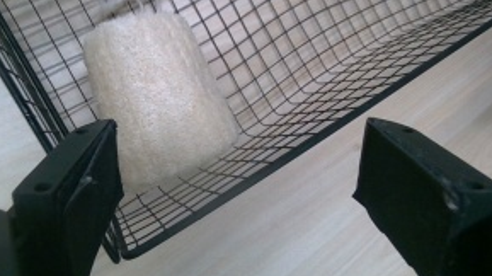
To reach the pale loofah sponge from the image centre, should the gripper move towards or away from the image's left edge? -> towards
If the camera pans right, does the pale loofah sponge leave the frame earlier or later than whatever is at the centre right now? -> earlier
